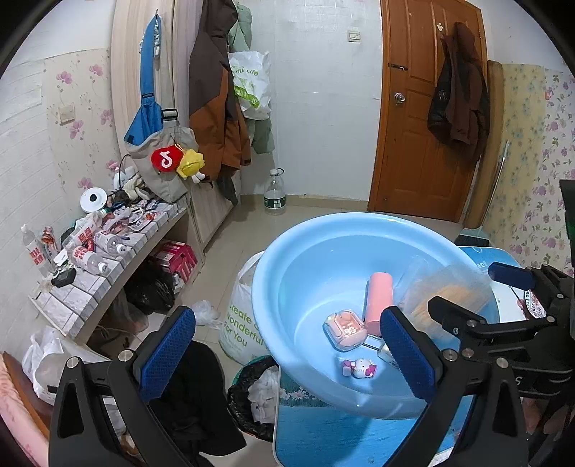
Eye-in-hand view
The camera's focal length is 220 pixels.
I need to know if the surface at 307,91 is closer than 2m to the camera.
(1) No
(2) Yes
2

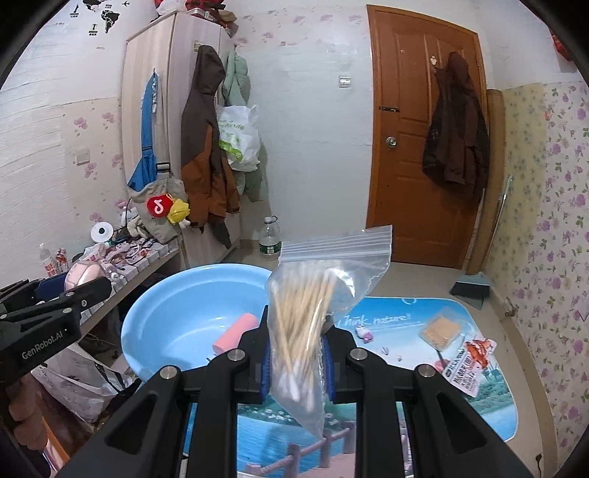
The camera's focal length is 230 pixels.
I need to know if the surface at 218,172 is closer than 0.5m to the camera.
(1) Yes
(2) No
2

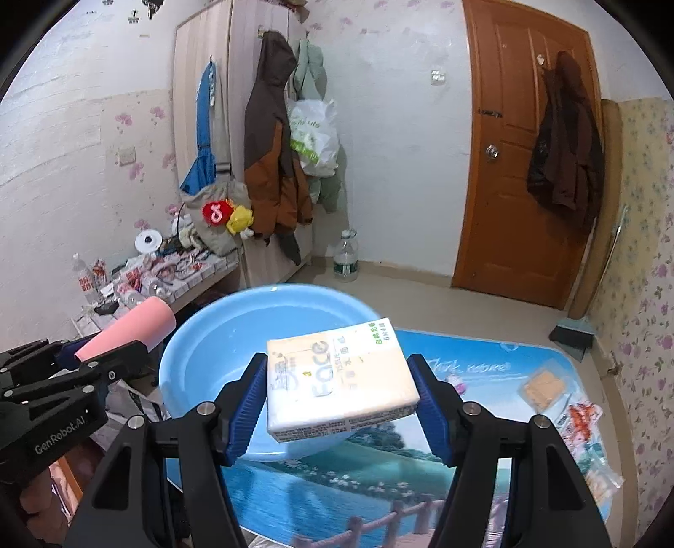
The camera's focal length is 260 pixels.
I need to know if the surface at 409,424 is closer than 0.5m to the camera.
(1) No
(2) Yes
2

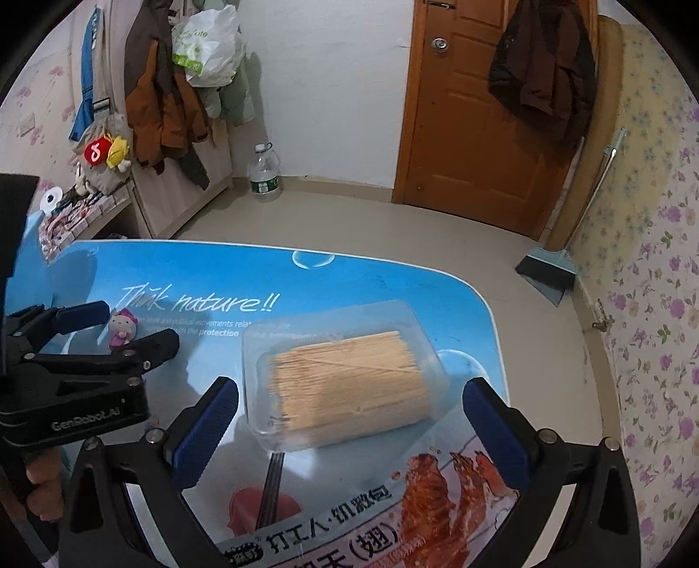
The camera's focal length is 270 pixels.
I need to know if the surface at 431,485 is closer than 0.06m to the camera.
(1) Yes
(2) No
2

